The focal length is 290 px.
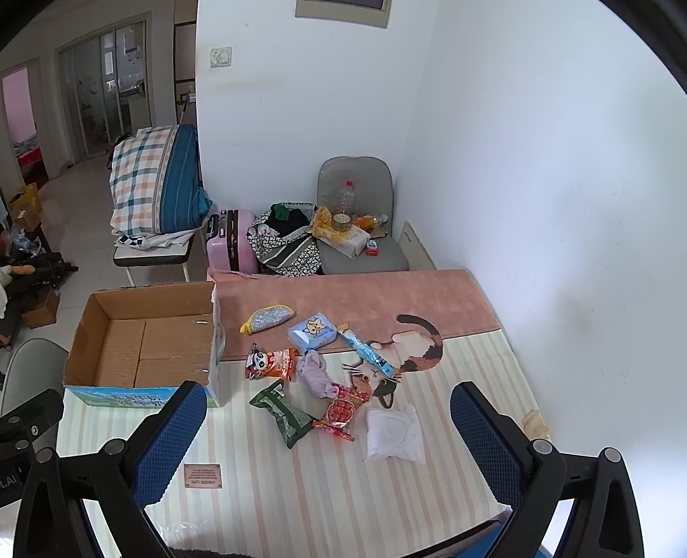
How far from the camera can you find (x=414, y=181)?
50.37 inches

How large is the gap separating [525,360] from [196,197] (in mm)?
1441

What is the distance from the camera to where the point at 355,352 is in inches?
25.82

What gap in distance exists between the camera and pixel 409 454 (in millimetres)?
464

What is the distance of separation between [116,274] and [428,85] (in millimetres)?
2134

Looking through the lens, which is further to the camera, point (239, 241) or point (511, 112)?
point (239, 241)

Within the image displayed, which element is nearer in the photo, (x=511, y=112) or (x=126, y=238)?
(x=511, y=112)

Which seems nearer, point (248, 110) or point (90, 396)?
point (90, 396)

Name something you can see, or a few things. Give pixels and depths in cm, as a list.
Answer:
- soft packets (315, 332): 64.1 cm

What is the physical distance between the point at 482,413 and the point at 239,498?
514 millimetres

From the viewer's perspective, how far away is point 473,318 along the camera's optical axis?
0.79 meters

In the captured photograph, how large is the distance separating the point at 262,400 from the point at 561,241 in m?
0.75

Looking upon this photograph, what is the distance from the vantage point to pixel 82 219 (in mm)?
1920

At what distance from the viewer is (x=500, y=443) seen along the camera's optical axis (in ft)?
0.23

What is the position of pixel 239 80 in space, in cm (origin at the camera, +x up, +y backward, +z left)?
(84.1, -96.5, 41.5)

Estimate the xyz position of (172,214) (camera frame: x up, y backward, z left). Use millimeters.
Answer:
(309, -1153, 774)

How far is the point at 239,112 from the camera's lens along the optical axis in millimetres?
1071

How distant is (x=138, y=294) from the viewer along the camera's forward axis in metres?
0.55
